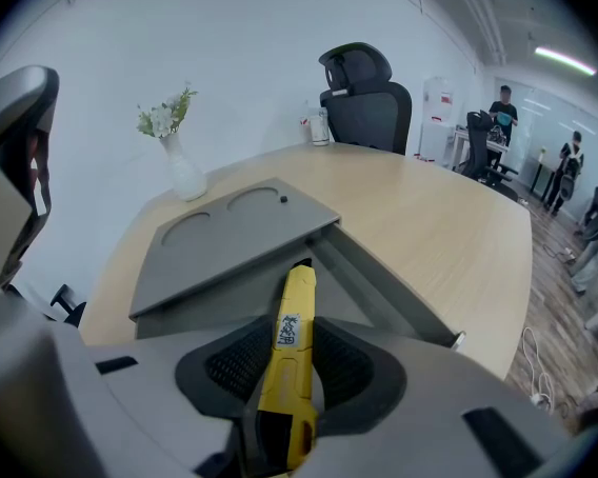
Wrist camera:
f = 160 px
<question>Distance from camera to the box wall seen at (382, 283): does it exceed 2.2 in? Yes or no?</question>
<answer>Yes.</answer>
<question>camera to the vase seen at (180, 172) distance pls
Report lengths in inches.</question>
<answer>14.4</answer>
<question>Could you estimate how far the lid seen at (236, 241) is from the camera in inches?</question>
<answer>6.2</answer>
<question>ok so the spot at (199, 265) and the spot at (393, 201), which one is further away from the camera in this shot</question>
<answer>spot at (393, 201)</answer>
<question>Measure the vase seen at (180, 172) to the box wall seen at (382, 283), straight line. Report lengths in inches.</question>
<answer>20.6</answer>
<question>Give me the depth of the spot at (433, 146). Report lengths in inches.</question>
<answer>46.7</answer>
